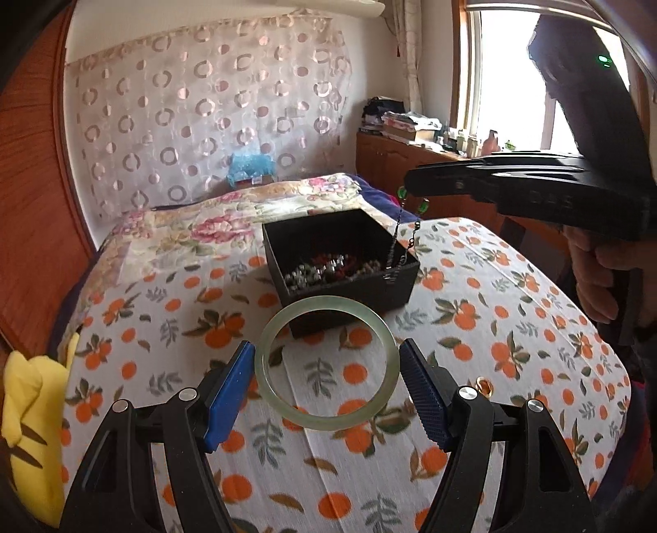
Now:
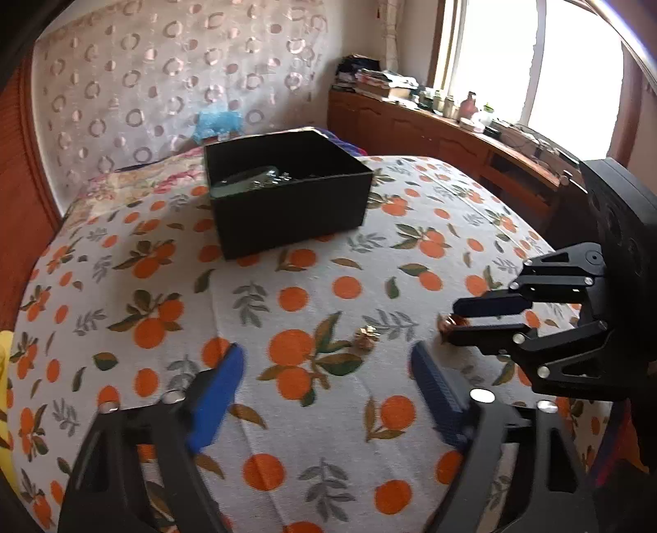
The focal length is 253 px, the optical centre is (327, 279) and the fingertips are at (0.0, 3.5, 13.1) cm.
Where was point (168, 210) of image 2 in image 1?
[230, 280]
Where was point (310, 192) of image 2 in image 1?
[369, 285]
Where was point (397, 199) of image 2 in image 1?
[435, 272]
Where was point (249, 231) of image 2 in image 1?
[317, 316]
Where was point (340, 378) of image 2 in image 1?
[393, 435]
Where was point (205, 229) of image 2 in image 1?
[270, 305]
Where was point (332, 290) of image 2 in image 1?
[386, 365]
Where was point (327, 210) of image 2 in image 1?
[380, 297]
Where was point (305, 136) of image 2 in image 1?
[353, 215]
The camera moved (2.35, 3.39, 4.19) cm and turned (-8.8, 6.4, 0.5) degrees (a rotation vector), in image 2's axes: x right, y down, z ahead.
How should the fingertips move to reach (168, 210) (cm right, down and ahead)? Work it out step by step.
Same point in image 1: (230, 280)
Lens distortion: too large to triangulate
Depth ≈ 22.7 cm
Right of the camera ≈ -17.2 cm
Down from the camera ≈ -7.4 cm
Offset = (right, down, depth) − fingertips = (-17.2, -7.4, 22.7) − (0.0, 3.5, 13.1) = (-17.2, -10.9, 9.6) cm
Between the fingers? no
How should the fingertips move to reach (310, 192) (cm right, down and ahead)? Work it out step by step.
Same point in image 1: (369, 285)
Lens distortion: small
Without the rotation = (369, 285) rotated by (8.8, -6.4, -0.5) degrees = (340, 246)
Disparity in y = 246 − 192 = 54 px
Pixels from centre = 246 − 279 = -33 px
Depth = (focal length × move down − pixels from centre × move ahead) / disparity = (253 × 3.39 − (-33) × 4.19) / 54 = (857.67 − (-138.27)) / 54 = 995.94 / 54 = 18.4 cm
Right of the camera ≈ -1.3 cm
Down from the camera ≈ -6.6 cm
Offset = (right, down, depth) − fingertips = (-1.3, -6.6, 18.4) − (0.0, 3.5, 13.1) = (-1.3, -10.1, 5.3) cm
Between the fingers? no
